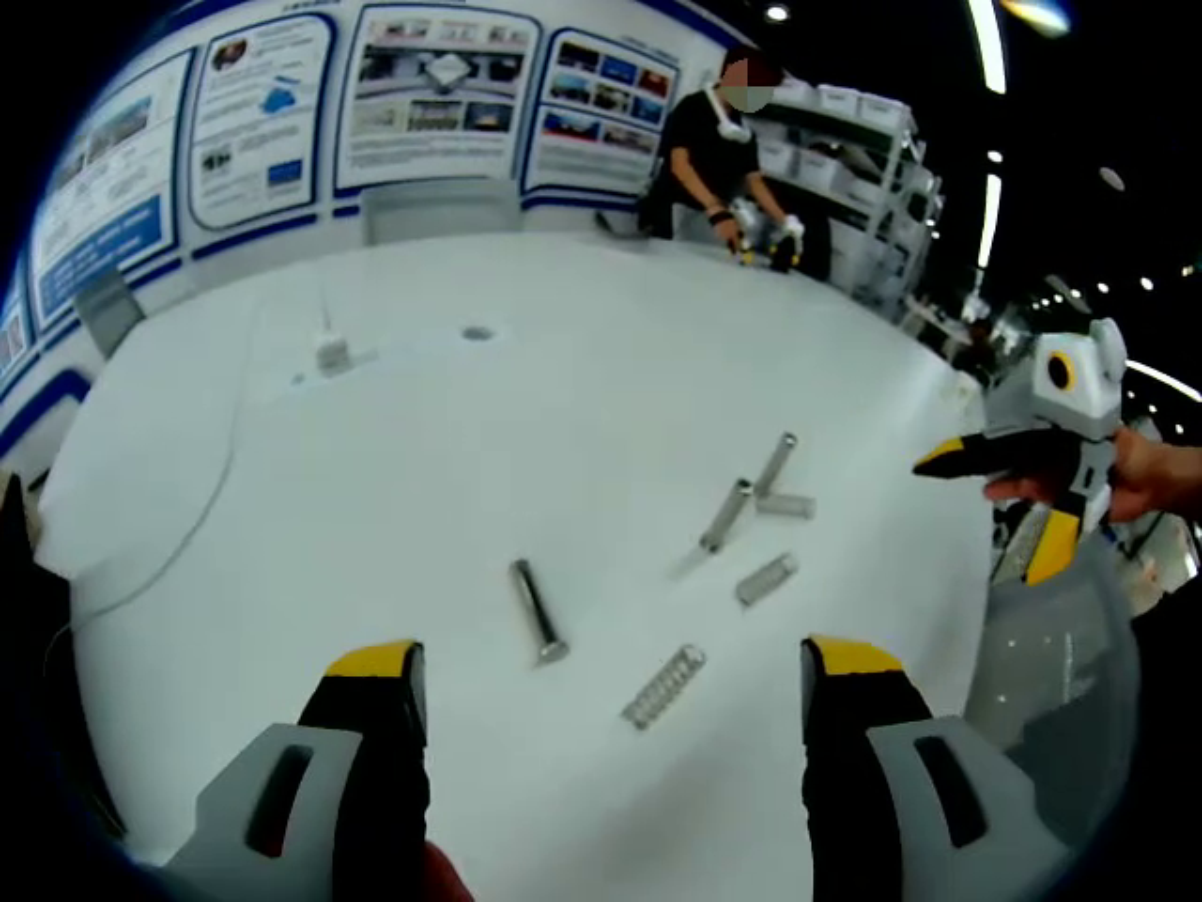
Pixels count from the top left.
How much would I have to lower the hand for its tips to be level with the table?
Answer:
8.1 centimetres
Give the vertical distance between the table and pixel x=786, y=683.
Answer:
0.0 centimetres
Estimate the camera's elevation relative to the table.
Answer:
19.8 centimetres
